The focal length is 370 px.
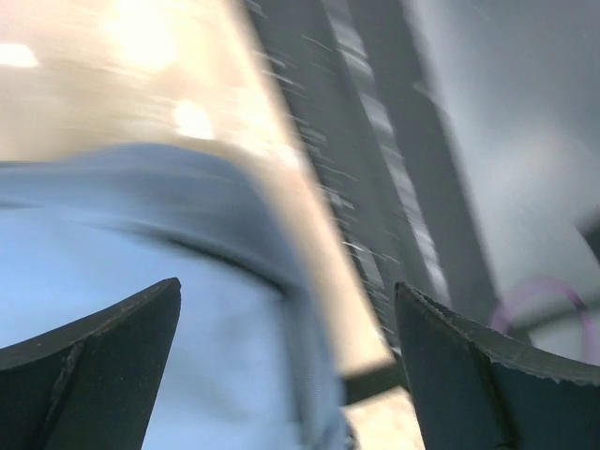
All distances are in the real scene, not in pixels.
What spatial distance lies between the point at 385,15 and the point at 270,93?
0.102 m

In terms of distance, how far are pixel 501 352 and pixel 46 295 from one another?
11.26 inches

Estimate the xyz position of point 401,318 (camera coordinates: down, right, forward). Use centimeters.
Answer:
(3.3, 3.5, 13.5)

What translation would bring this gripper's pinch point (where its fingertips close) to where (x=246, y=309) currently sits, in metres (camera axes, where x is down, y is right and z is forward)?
(0.037, -0.037, 0.127)

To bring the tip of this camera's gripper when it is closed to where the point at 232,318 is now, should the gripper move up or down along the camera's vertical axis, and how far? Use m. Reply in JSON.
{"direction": "down", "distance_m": 0.044}

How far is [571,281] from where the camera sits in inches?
13.33

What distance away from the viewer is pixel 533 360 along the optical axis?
72mm

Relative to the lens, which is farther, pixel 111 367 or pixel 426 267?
pixel 426 267

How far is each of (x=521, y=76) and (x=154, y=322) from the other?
31.2 cm

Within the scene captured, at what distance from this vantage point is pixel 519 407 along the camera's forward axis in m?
0.063

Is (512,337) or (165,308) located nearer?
(165,308)

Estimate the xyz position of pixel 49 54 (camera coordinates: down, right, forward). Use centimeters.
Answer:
(-12.7, -18.9, 26.5)

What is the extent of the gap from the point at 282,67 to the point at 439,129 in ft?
0.434

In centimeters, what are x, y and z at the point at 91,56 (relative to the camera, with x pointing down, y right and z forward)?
(-12.7, -15.9, 26.8)

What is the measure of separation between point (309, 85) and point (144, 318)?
8.71 inches

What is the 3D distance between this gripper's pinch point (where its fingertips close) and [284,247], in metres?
0.153

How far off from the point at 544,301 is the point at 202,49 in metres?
0.372

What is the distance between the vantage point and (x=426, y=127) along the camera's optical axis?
0.950ft

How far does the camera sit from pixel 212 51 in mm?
271

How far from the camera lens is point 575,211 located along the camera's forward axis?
319 mm

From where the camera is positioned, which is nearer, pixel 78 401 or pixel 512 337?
pixel 78 401

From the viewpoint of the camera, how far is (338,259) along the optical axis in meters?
0.325

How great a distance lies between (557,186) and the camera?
0.311 m

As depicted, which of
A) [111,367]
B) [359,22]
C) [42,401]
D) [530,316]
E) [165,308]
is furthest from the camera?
[530,316]

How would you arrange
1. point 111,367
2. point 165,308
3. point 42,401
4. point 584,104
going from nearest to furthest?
point 42,401 < point 111,367 < point 165,308 < point 584,104

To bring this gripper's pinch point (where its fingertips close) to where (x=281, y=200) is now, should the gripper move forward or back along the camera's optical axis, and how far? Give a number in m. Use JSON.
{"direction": "forward", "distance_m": 0.158}

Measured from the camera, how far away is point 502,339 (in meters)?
0.088
